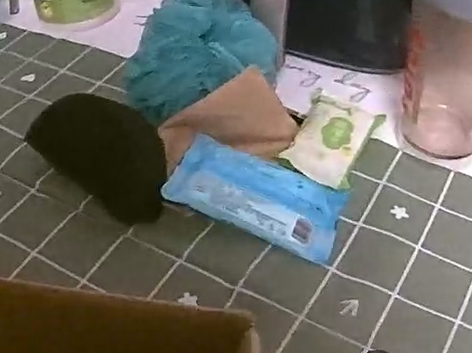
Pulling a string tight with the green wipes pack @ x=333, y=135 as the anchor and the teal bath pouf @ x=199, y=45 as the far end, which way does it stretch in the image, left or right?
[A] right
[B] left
B
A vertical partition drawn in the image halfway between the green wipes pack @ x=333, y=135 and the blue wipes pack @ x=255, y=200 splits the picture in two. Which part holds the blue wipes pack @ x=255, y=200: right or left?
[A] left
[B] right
A
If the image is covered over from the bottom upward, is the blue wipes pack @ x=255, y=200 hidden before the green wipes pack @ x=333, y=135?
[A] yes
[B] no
A
